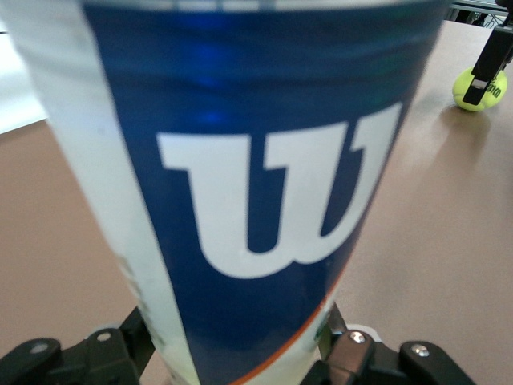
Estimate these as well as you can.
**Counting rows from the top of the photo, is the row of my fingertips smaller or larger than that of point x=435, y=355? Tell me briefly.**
The row number is smaller for the fingertips.

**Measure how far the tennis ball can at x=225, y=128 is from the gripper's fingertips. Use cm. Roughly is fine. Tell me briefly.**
Estimated at 13 cm.

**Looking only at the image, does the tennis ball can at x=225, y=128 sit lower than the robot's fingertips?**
No.

